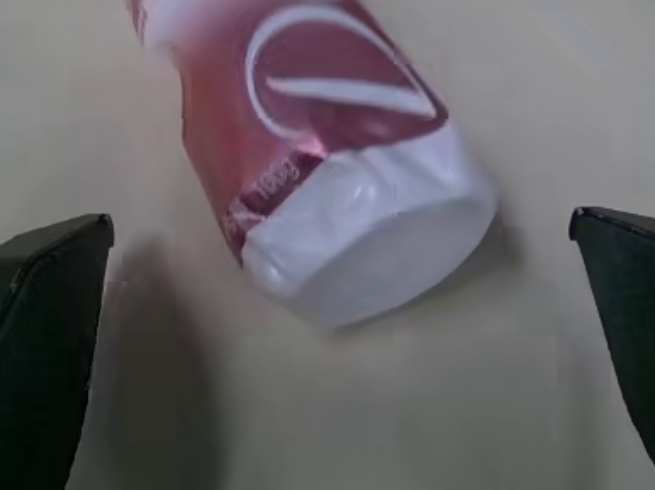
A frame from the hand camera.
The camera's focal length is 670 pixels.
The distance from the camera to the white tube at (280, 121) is 9.9 centimeters.
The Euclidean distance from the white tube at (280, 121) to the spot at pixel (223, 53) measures 1.9 centimeters.
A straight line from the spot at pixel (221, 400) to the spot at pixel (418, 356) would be 3.1 centimeters long.
